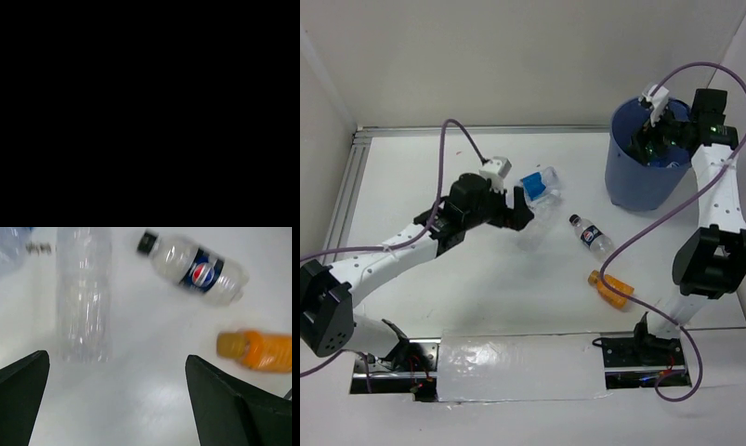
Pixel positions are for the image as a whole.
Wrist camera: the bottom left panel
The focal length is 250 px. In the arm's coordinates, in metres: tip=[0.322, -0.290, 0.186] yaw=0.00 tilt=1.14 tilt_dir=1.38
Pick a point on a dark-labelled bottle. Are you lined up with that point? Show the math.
Dark-labelled bottle: pixel (197, 271)
Going straight down, the gripper lands at: (68, 371)
Offset right in the picture ≈ 0.148 m
Offset up in the picture ≈ 0.130 m
Picture right, in the arm's axes = (cos(yaw), sin(yaw)) = (cos(0.00), sin(0.00)) = (1.000, 0.000)
Picture up, in the arm's axes = (-sin(yaw), cos(yaw)) = (0.000, 1.000)
Move = offset right × picture right + offset up × picture up = 0.148 × (1.000, 0.000) + 0.130 × (0.000, 1.000) = (0.148, 0.130) m
Target = tip + move = (0.322, -0.290) + (0.148, 0.130) = (0.470, -0.160) m
Distance to move = √(0.148² + 0.130²) = 0.197 m
Lined up (within 0.02 m)? 0.197 ≥ 0.02, so no
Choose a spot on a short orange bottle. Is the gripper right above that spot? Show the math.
Short orange bottle: pixel (265, 351)
Going straight down, the gripper lands at: (68, 371)
Offset right in the picture ≈ 0.261 m
Offset up in the picture ≈ 0.032 m
Picture right, in the arm's axes = (cos(yaw), sin(yaw)) = (cos(0.00), sin(0.00)) = (1.000, 0.000)
Picture up, in the arm's axes = (-sin(yaw), cos(yaw)) = (0.000, 1.000)
Move = offset right × picture right + offset up × picture up = 0.261 × (1.000, 0.000) + 0.032 × (0.000, 1.000) = (0.261, 0.032) m
Target = tip + move = (0.322, -0.290) + (0.261, 0.032) = (0.583, -0.258) m
Distance to move = √(0.261² + 0.032²) = 0.263 m
Lined up (within 0.02 m)? 0.263 ≥ 0.02, so no
